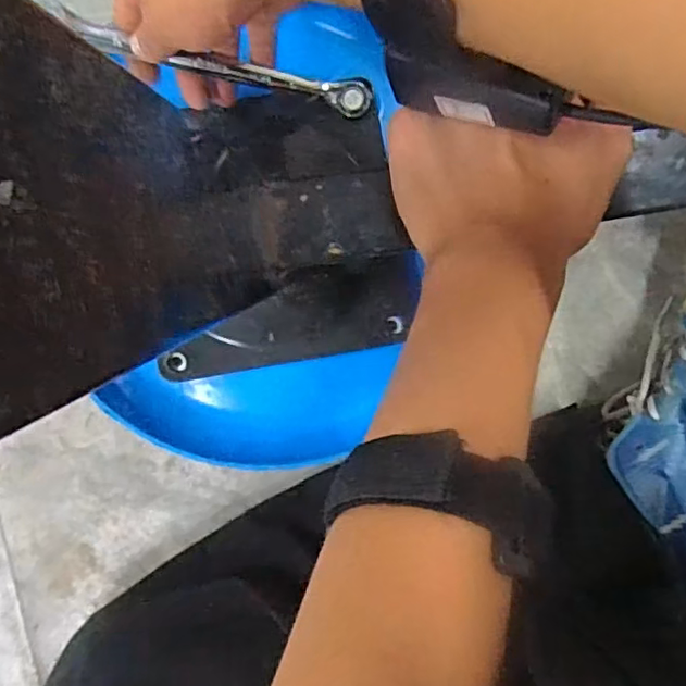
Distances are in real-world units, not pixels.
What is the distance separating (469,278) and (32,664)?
0.451 m

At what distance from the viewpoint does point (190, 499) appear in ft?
1.530

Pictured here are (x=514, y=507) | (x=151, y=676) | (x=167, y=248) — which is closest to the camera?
(x=167, y=248)

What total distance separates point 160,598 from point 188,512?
0.205ft

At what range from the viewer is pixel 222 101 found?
1.234 ft

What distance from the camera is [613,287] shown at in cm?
42.3

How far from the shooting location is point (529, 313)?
0.233 m

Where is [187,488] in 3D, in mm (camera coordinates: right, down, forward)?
(-106, 100, 465)

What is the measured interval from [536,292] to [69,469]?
36.1 cm

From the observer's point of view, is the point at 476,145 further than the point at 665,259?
No

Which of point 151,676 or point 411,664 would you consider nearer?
point 411,664

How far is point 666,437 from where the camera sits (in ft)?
1.137

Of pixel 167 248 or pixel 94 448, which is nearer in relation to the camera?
pixel 167 248

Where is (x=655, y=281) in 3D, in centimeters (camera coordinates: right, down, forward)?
(20.6, -4.1, 42.1)

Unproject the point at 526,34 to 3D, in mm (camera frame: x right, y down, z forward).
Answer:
(49, -81, 169)

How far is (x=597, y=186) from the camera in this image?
0.875 feet

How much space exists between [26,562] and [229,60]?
0.366 m

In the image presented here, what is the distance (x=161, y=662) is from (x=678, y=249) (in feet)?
1.354

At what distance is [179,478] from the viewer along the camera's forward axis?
465mm

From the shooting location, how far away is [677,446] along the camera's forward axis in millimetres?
341

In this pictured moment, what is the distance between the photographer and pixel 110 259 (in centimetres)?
11.5

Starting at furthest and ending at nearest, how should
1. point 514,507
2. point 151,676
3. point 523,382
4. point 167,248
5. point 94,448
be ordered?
point 94,448 → point 151,676 → point 523,382 → point 514,507 → point 167,248

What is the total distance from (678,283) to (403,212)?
0.235 metres
